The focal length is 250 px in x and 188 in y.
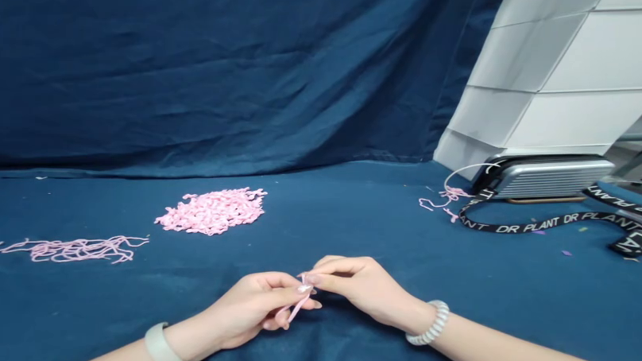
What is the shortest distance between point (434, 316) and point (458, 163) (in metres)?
0.60

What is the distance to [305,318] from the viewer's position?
0.26 metres

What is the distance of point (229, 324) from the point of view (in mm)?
192

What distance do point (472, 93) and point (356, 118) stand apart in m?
0.26

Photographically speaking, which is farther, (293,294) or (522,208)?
(522,208)

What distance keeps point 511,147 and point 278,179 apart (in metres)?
0.51

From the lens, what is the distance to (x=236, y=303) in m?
0.21

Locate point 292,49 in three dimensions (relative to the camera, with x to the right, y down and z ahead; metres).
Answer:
(-0.063, -0.349, 0.564)

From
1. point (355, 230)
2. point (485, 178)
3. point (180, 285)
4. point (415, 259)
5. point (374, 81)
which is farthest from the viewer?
point (374, 81)

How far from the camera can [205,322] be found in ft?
0.63

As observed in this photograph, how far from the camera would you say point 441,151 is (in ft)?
2.56

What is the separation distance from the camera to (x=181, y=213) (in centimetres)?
45.1

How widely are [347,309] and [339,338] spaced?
0.04 metres

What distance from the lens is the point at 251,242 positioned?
1.301 ft

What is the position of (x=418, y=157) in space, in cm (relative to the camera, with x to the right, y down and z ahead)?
(27.5, -8.3, 77.4)

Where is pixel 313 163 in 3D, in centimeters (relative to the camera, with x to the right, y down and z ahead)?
(-2.3, -6.0, 70.4)

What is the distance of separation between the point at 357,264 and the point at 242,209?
298 mm

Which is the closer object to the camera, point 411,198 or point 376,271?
point 376,271

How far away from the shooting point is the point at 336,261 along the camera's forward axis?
261 mm

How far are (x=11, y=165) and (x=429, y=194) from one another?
112.4 centimetres

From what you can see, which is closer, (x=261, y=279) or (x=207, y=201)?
(x=261, y=279)

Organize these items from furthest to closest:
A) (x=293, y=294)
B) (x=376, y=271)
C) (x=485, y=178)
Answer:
(x=485, y=178) → (x=376, y=271) → (x=293, y=294)

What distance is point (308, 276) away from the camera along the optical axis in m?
0.24
